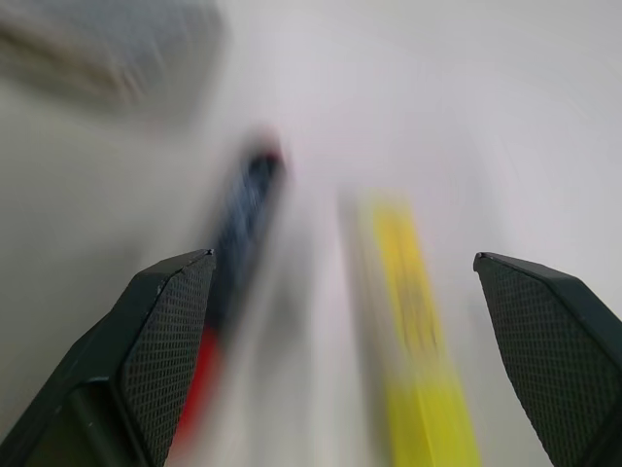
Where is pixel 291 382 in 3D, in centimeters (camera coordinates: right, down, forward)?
(-0.5, 5.3, 13.5)

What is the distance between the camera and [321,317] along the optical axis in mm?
151

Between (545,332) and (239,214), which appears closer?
(545,332)

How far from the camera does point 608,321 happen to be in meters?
0.063

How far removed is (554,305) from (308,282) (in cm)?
9.8

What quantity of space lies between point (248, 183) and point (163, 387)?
105 mm

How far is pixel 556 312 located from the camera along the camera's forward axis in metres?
0.070

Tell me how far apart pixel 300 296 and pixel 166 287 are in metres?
0.088

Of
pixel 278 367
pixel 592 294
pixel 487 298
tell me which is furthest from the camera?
pixel 278 367

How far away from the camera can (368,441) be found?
12.9 cm

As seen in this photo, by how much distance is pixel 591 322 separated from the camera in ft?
0.207

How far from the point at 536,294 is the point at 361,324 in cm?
8.2

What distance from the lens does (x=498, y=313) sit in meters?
0.092

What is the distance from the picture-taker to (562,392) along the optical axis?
6.8 centimetres

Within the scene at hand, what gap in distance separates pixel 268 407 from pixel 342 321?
42 mm

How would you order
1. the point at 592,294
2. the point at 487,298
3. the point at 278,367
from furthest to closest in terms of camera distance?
the point at 278,367
the point at 487,298
the point at 592,294

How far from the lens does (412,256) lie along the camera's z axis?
168mm

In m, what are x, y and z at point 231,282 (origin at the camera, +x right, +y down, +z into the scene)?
(-0.026, 0.017, 0.136)

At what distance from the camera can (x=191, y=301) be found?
0.276 feet

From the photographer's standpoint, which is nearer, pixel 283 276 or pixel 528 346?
pixel 528 346

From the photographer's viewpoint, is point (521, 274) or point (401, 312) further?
point (401, 312)

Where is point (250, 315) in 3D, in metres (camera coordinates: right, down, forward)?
(-0.021, 0.031, 0.143)

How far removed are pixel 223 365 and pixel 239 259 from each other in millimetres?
37
